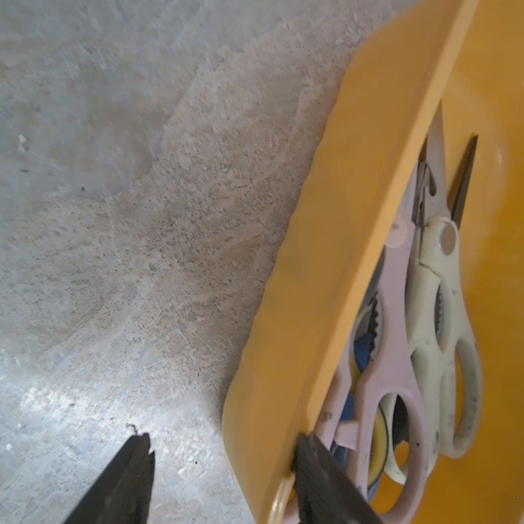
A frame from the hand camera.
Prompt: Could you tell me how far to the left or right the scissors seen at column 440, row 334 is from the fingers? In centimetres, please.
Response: Right by 10.7 cm.

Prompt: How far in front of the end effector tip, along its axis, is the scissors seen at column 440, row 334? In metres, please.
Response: 0.068 m.

